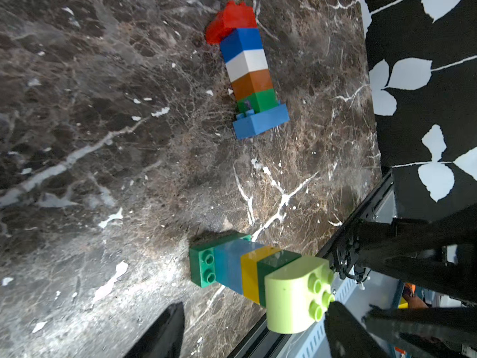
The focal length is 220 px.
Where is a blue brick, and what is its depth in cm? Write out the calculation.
Pixel: (243, 39)
Opposite edges: (221, 50), (259, 34)
Size in pixels = √((259 - 221)² + (50 - 34)²) = 41 px
Real size ≈ 4.3 cm
Depth = focal length × real size / size in pixels = 220 × 4.3 / 41 = 23.1 cm
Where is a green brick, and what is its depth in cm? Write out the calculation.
Pixel: (260, 101)
Opposite edges: (238, 108), (276, 96)
Size in pixels = √((276 - 238)² + (108 - 96)²) = 40 px
Real size ≈ 4.5 cm
Depth = focal length × real size / size in pixels = 220 × 4.5 / 40 = 24.8 cm
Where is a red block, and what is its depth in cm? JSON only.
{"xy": [236, 16], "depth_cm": 21.1}
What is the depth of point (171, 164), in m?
0.198
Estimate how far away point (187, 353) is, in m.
0.207
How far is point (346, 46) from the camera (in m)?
0.455
